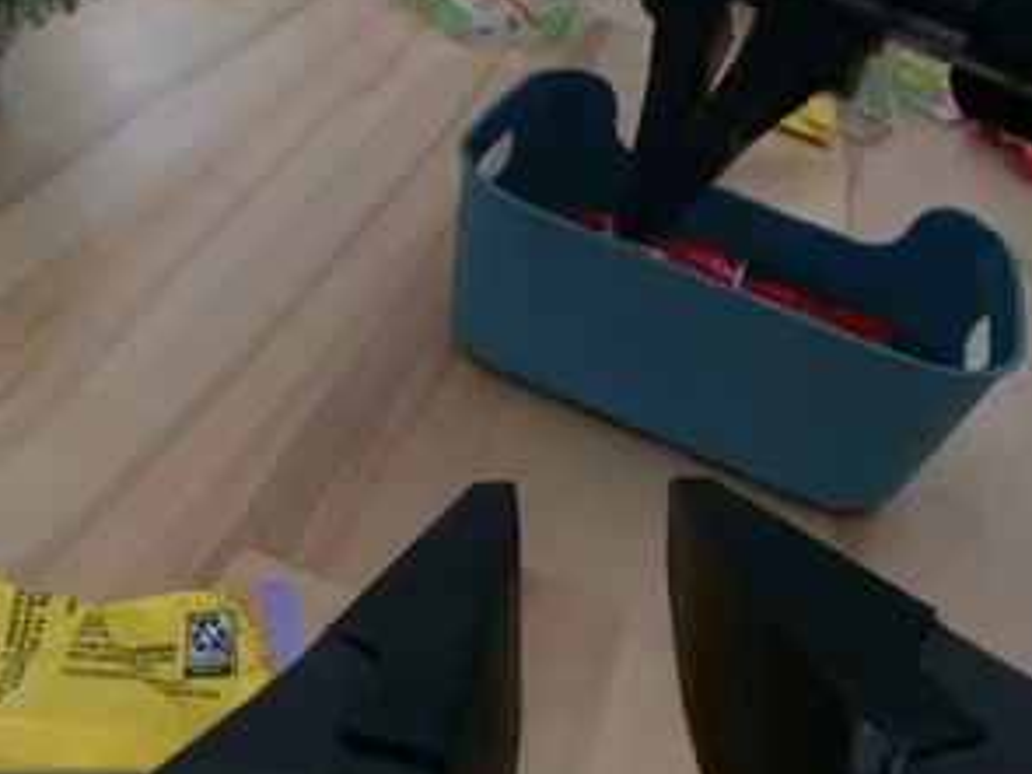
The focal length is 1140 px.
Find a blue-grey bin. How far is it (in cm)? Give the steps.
Location: (802, 404)
Edge pixels: (464, 200), (982, 392)
Apparent size = √((982 − 464)² + (392 − 200)²) = 552 px
Real size ≈ 13.6 cm
Distance from the camera = focal length × real size ÷ apparent size = 1140 × 13.6 ÷ 552 = 28.1 cm
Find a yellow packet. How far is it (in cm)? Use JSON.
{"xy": [40, 681], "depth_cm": 20.4}
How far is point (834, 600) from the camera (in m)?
0.078
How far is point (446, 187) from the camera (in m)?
0.407
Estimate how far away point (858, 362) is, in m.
0.274
